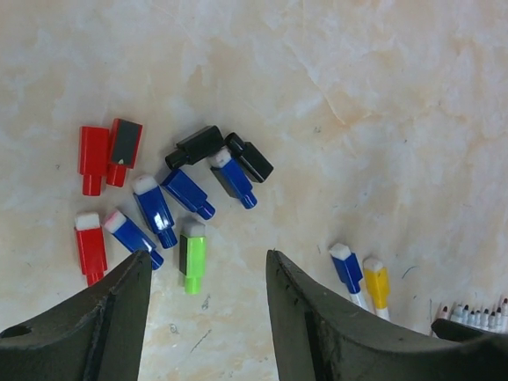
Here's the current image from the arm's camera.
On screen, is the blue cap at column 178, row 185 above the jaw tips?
Yes.

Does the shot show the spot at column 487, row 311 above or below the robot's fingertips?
Below.

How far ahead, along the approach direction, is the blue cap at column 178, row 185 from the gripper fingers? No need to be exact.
0.06m.

